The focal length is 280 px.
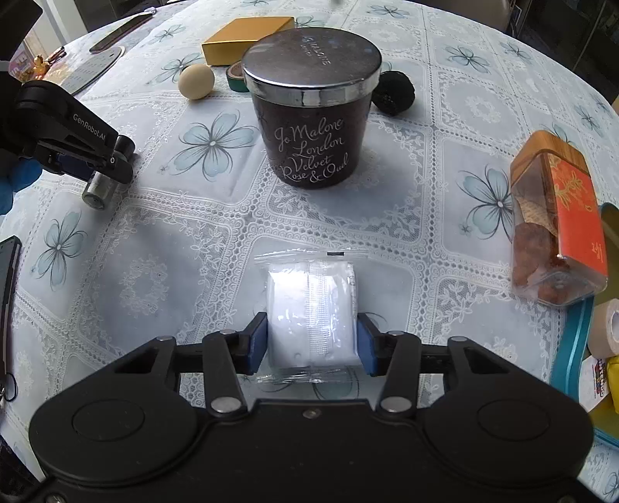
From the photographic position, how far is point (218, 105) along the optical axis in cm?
25.0

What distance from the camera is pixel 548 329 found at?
159 millimetres

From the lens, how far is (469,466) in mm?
35

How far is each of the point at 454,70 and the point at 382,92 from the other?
163mm

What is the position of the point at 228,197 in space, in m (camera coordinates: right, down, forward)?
(-0.062, -0.041, 0.205)

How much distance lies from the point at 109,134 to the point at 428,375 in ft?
0.788

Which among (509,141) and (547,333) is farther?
(509,141)

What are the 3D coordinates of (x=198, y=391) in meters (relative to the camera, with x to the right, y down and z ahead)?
(-0.066, 0.080, 0.145)

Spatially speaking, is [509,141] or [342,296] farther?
[509,141]

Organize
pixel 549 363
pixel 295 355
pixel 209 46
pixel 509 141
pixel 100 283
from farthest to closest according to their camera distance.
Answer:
pixel 209 46, pixel 509 141, pixel 100 283, pixel 549 363, pixel 295 355

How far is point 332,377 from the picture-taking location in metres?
0.148

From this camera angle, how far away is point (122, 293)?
0.178 meters

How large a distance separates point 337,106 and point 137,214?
175 millimetres

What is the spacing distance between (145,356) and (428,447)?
0.082 metres

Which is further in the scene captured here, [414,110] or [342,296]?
[414,110]

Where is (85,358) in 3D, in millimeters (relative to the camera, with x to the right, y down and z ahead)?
(-171, 80, 158)

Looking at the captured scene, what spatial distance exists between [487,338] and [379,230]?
0.346ft

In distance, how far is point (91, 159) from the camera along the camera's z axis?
136mm

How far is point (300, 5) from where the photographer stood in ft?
1.195

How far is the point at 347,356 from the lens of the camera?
0.407ft

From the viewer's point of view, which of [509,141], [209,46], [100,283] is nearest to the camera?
[100,283]

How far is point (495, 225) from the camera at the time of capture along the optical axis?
193 mm

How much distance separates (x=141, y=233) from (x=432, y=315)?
21.8 cm
